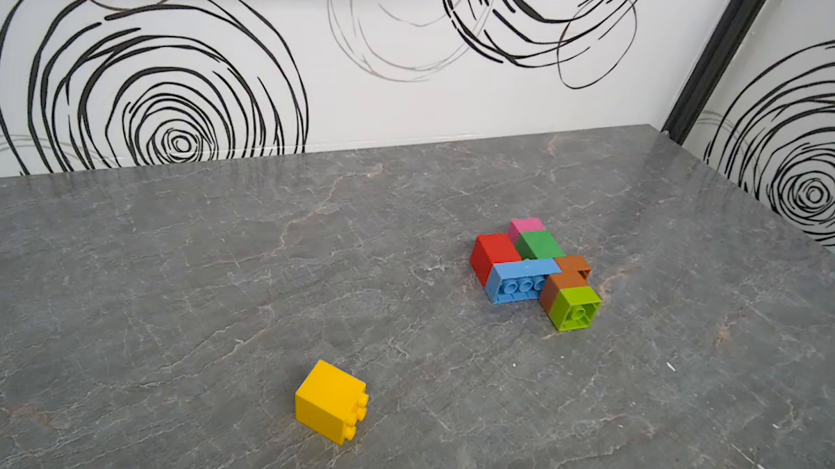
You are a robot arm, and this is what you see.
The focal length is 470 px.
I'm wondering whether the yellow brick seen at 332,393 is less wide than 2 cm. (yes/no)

No.

